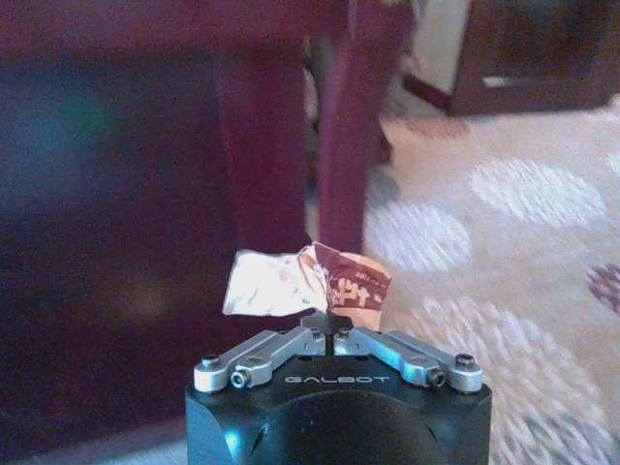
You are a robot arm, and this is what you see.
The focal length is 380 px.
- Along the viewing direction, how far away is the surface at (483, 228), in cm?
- 120 cm
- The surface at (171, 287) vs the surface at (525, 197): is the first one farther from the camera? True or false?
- false
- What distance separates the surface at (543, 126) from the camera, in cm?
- 179 cm
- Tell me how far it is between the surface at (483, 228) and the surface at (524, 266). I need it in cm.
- 19 cm
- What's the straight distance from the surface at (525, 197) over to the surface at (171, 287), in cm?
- 120 cm
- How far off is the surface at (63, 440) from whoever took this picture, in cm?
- 67 cm
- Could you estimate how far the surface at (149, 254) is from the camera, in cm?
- 93 cm
